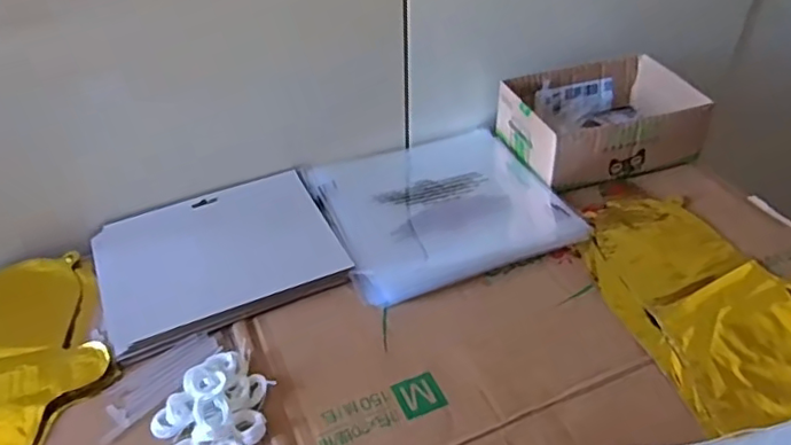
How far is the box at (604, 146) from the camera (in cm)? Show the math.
Edges: (503, 141), (711, 99)
Physical span ≈ 23.4 cm
Span in pixels = √((711 − 503)² + (141 − 99)²) = 212 px
Focal length ≈ 650 px
Depth = focal length × physical span / span in pixels = 650 × 23.4 / 212 = 71.7 cm
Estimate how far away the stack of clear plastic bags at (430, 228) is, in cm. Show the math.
Edges: (363, 298), (587, 222)
Physical span ≈ 23.4 cm
Span in pixels = √((587 − 363)² + (298 − 222)²) = 237 px
Depth = focal length × physical span / span in pixels = 650 × 23.4 / 237 = 64.2 cm
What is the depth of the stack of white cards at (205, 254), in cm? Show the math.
Edges: (102, 317), (333, 229)
Physical span ≈ 22.6 cm
Span in pixels = √((333 − 102)² + (317 − 229)²) = 247 px
Depth = focal length × physical span / span in pixels = 650 × 22.6 / 247 = 59.5 cm
